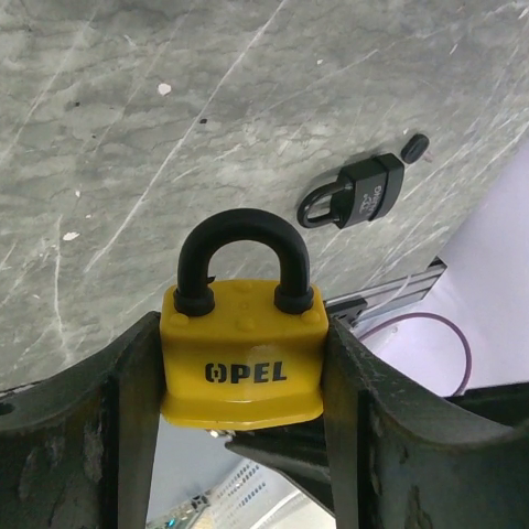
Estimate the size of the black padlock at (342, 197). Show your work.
Actual size ≈ 9.0 cm
Opposite edges: (297, 213), (402, 178)
Size in pixels = √((402 − 297)² + (213 − 178)²) = 111 px
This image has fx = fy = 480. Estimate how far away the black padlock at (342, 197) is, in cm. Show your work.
Distance = focal length × actual size ÷ size in pixels = 480 × 9.0 ÷ 111 = 38.9 cm
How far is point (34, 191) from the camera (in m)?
0.23
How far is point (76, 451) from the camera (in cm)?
6.9
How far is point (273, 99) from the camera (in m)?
0.28
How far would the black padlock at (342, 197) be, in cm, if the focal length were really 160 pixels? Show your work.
Distance = focal length × actual size ÷ size in pixels = 160 × 9.0 ÷ 111 = 13.0 cm
